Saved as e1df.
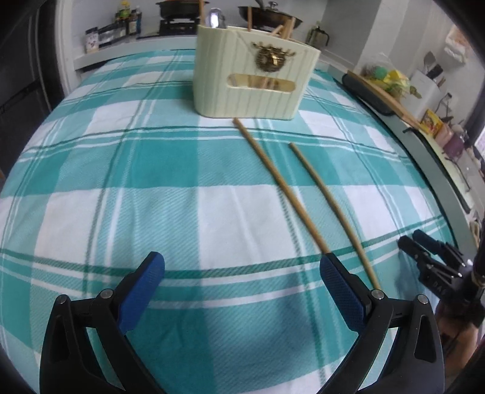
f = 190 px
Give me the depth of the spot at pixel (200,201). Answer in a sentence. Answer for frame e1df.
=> Measured from the camera, the spot at pixel (200,201) is 15.6 centimetres away.
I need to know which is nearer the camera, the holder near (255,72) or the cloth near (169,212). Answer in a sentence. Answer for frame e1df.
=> Looking at the holder near (255,72) and the cloth near (169,212), what sits nearer the lens is the cloth.
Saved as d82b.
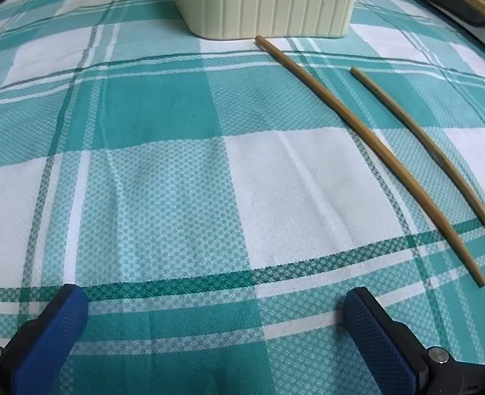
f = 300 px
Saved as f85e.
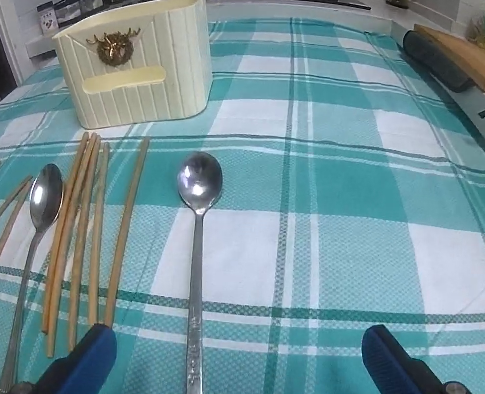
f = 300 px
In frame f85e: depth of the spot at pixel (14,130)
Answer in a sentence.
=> Along the camera's viewing axis, the spot at pixel (14,130) is 35.4 centimetres out.
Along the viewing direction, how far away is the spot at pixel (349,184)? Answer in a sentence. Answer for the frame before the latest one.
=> The spot at pixel (349,184) has a depth from the camera of 14.4 centimetres.
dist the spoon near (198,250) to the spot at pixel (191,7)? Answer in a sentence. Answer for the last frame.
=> The distance separating the spoon near (198,250) and the spot at pixel (191,7) is roughly 22.2 centimetres.
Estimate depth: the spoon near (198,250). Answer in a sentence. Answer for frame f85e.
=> From the lens, the spoon near (198,250) is about 19.5 centimetres away.
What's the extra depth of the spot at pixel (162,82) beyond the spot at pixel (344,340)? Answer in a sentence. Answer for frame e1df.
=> The spot at pixel (162,82) is farther from the camera than the spot at pixel (344,340) by 18.3 centimetres.
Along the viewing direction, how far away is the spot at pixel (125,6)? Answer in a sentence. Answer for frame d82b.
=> Relative to the camera, the spot at pixel (125,6) sits at a depth of 27.4 centimetres.
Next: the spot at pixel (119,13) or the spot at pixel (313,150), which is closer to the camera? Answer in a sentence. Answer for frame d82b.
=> Comparing the spot at pixel (119,13) and the spot at pixel (313,150), the smaller distance from the camera belongs to the spot at pixel (313,150).
